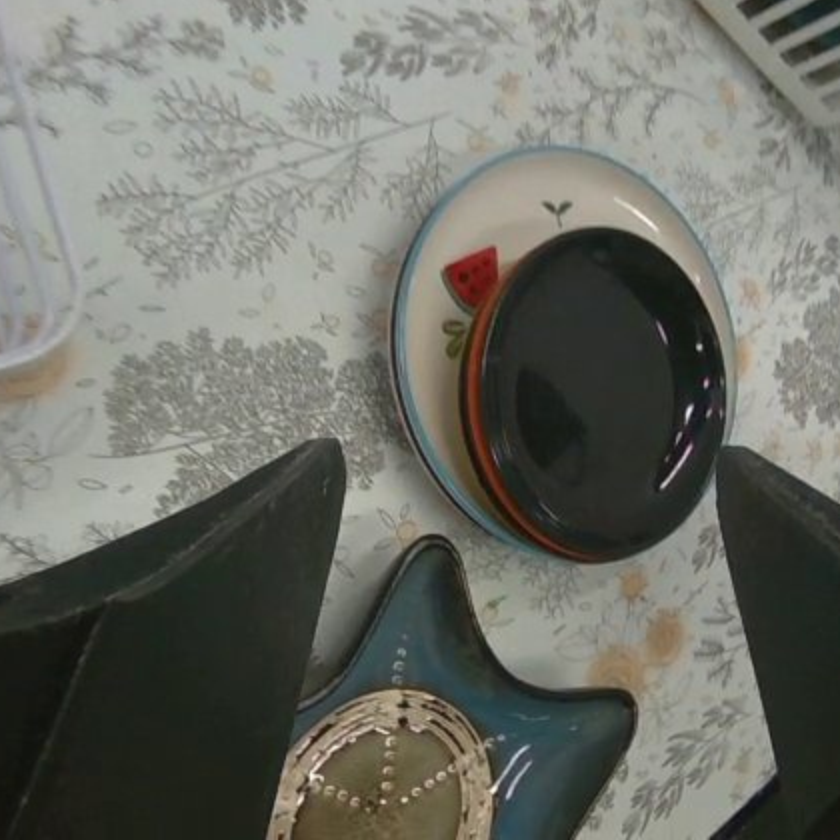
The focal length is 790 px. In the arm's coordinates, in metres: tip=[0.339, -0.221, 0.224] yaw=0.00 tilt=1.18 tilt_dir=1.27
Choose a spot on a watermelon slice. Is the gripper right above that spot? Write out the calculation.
Watermelon slice: at (467, 279)
Spot straight below the gripper: (234, 497)
Error right in the picture ~ 0.089 m
Error up in the picture ~ 0.101 m
Picture right, in the arm's axes = (cos(yaw), sin(yaw)) = (cos(0.00), sin(0.00)) = (1.000, 0.000)
Picture up, in the arm's axes = (-sin(yaw), cos(yaw)) = (0.000, 1.000)
Move = error right * picture right + error up * picture up = 0.089 * (1.000, 0.000) + 0.101 * (0.000, 1.000) = (0.089, 0.101) m
New position = tip + move = (0.339, -0.221) + (0.089, 0.101) = (0.428, -0.120) m
Length of the move = sqrt(0.089**2 + 0.101**2) = 0.135 m
Lined up (within 0.02 m)? 0.135 >= 0.02, so no
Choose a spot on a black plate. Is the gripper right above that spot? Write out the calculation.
Black plate: at (605, 381)
Spot straight below the gripper: (234, 497)
Error right in the picture ~ 0.154 m
Error up in the picture ~ 0.057 m
Picture right, in the arm's axes = (cos(yaw), sin(yaw)) = (cos(0.00), sin(0.00)) = (1.000, 0.000)
Picture up, in the arm's axes = (-sin(yaw), cos(yaw)) = (0.000, 1.000)
Move = error right * picture right + error up * picture up = 0.154 * (1.000, 0.000) + 0.057 * (0.000, 1.000) = (0.154, 0.057) m
New position = tip + move = (0.339, -0.221) + (0.154, 0.057) = (0.493, -0.164) m
Length of the move = sqrt(0.154**2 + 0.057**2) = 0.164 m
Lined up (within 0.02 m)? 0.164 >= 0.02, so no
